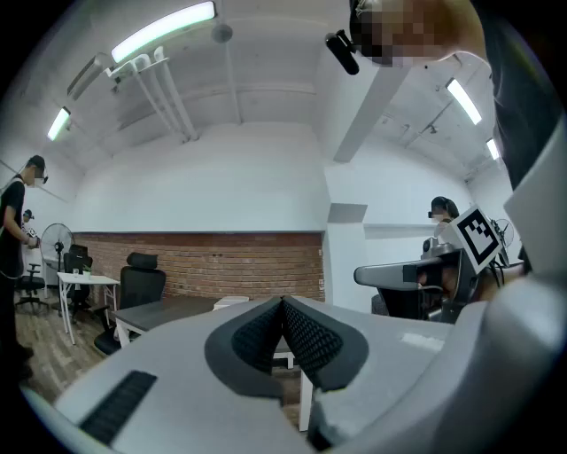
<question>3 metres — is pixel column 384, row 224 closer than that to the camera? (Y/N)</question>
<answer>Y.</answer>
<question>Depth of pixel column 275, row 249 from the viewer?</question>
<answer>~1.41 metres.</answer>
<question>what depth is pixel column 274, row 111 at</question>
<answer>~1.63 metres.</answer>
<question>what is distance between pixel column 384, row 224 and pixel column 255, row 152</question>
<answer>~1.83 metres.</answer>
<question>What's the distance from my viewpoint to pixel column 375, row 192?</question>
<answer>~1.51 metres.</answer>
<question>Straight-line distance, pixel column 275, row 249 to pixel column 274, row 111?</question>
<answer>~1.99 metres.</answer>
